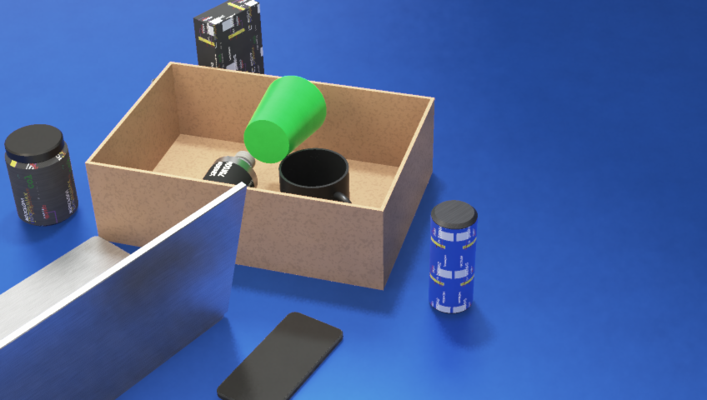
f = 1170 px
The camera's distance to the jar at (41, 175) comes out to 4.9 feet.
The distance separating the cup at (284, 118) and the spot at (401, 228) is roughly 0.7 feet.
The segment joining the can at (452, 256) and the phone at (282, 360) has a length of 0.7 feet.
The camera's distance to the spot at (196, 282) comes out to 4.2 feet.
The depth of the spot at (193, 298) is 4.2 feet.
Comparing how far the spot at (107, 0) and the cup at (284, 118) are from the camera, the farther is the spot at (107, 0).
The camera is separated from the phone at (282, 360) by 4.3 feet.
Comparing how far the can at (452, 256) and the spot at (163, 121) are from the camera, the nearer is the can at (452, 256).
